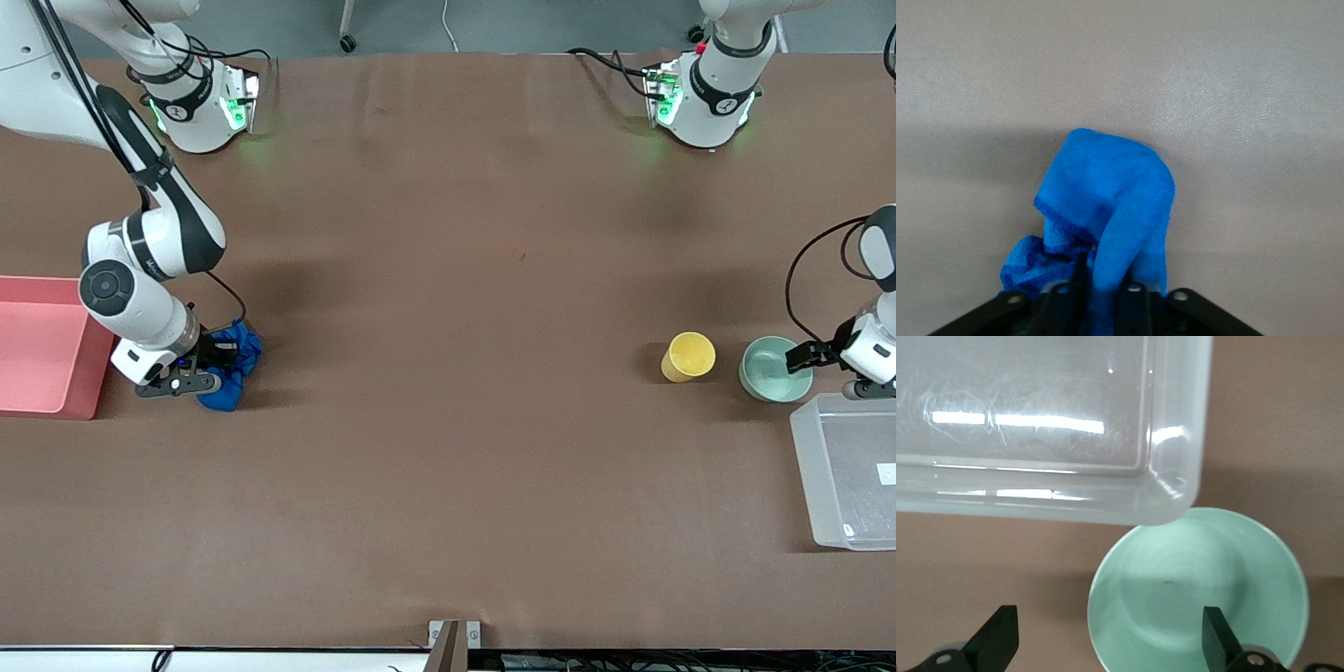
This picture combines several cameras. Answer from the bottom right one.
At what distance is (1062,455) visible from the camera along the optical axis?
211 mm

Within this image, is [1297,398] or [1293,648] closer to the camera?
[1293,648]

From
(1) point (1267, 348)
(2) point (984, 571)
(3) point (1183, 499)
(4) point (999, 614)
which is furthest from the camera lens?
(2) point (984, 571)

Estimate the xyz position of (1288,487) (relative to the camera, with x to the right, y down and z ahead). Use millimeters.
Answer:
(111, -11, 207)

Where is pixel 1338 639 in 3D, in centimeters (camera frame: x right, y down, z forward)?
(15.4, 9.6, 22.0)

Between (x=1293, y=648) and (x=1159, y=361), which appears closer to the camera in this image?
(x=1293, y=648)

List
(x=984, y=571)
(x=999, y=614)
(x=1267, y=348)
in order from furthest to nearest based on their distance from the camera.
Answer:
(x=984, y=571), (x=1267, y=348), (x=999, y=614)

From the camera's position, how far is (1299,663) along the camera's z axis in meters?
0.224

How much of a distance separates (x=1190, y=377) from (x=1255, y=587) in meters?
0.138

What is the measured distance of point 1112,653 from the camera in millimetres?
195

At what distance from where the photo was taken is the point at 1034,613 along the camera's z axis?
22.3 centimetres

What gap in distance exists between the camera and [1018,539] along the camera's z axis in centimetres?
21.7

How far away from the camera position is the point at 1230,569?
0.214m

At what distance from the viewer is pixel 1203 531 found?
20.9 centimetres

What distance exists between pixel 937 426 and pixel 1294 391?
0.755 ft

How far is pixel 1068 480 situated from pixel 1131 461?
4.2 centimetres

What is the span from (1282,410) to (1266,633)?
0.141 metres

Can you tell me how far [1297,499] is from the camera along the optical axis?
20.8 centimetres

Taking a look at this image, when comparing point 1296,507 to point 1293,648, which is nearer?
point 1293,648

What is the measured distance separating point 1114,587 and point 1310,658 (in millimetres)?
150

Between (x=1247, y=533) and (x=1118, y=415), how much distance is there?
4.25 inches

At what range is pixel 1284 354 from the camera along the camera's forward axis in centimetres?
19.7

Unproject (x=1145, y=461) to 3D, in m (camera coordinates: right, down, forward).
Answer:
(0.017, -0.028, 0.210)
